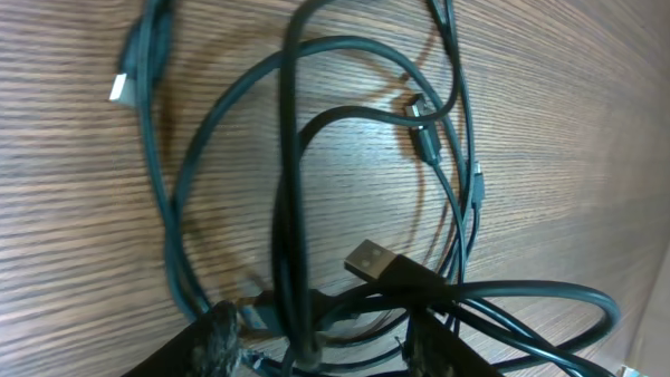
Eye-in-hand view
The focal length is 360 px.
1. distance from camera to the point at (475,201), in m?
0.217 meters.
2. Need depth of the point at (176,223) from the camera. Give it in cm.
11.2 centimeters.
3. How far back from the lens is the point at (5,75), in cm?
8.0 centimeters.
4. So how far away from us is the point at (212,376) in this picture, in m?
0.076 meters.
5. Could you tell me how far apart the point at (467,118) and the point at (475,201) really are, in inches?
2.1 inches.
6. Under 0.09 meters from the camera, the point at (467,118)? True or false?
False.
